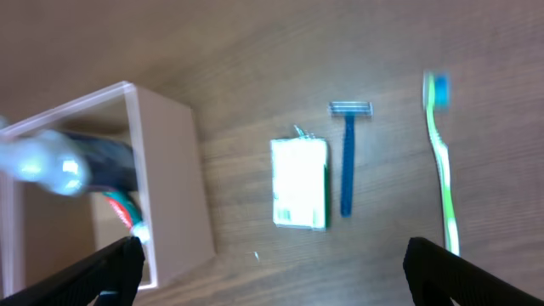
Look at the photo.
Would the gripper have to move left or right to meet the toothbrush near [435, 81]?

right

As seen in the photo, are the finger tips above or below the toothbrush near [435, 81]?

below

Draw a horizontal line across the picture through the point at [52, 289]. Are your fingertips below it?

no

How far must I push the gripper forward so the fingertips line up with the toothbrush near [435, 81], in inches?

8.0 inches

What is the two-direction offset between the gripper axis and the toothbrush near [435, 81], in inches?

6.4 inches to the right, then 0.9 inches up

